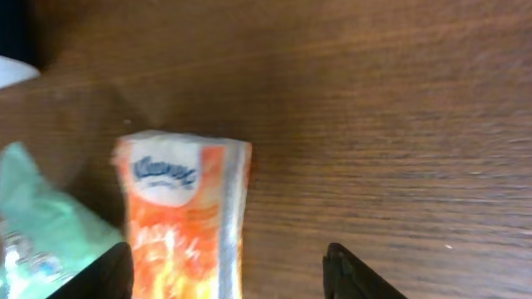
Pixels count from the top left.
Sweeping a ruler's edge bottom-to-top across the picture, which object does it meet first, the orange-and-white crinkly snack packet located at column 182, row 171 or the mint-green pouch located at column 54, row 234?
the mint-green pouch

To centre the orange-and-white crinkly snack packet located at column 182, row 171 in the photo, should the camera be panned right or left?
left

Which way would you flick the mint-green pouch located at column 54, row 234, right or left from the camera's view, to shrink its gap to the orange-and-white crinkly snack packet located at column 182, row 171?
right

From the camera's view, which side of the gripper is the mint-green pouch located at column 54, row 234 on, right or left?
left

